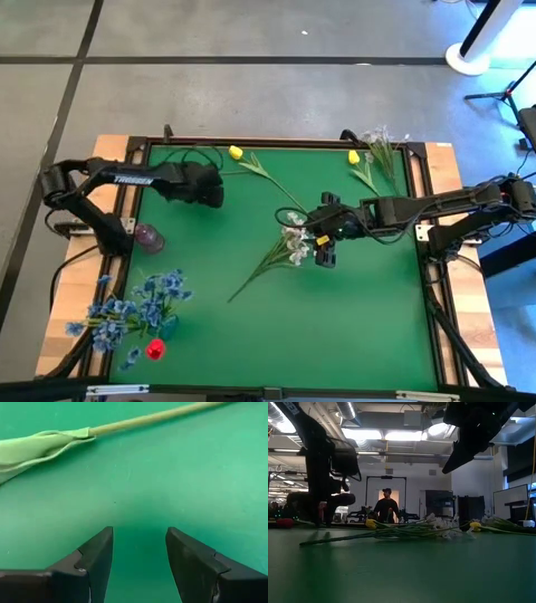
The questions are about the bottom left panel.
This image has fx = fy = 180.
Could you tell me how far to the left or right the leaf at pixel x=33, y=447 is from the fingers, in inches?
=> Left: 2.5 inches.
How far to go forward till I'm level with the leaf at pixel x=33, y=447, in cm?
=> 2.4 centimeters.
